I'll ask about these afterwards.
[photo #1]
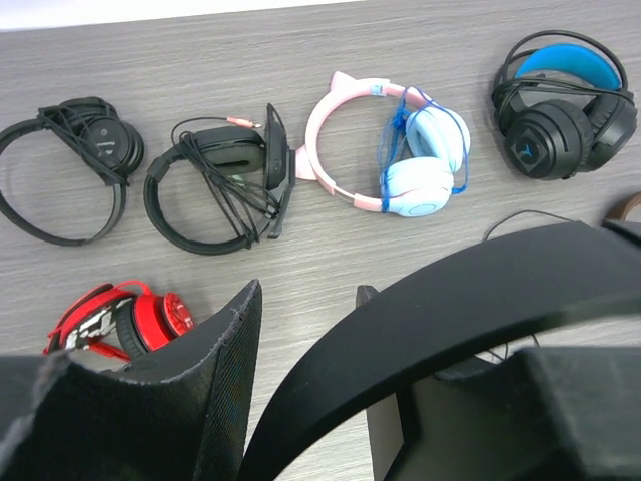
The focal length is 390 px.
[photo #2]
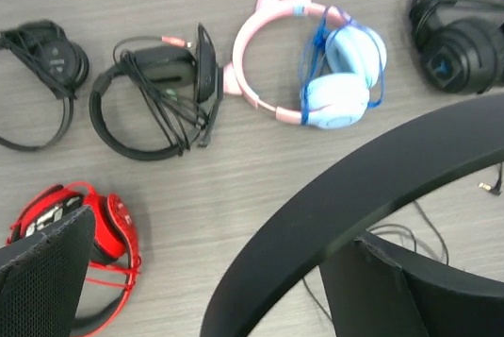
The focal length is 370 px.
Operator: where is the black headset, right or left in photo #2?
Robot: left
